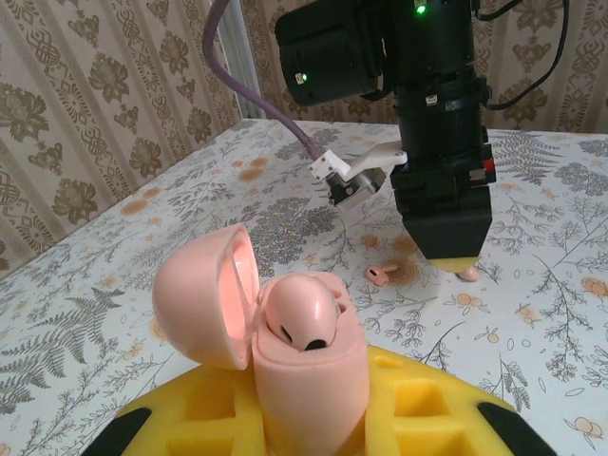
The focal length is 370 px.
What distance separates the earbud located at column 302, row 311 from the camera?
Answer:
~6 cm.
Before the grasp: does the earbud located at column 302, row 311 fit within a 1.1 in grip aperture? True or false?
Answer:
True.
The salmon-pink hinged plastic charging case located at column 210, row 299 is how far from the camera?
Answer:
~6 cm.
